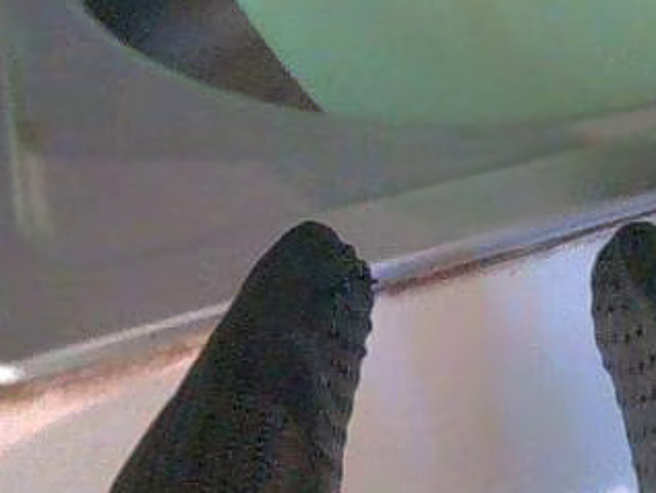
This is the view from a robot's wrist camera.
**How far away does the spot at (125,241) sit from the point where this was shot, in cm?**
It's about 15.9cm away.

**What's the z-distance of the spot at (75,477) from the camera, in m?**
Approximately 0.130m.

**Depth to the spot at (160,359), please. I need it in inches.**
About 5.6in from the camera.

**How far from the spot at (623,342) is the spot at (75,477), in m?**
The distance is about 0.084m.

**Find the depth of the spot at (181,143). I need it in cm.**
Close to 17.9cm.

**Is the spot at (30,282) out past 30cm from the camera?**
nope

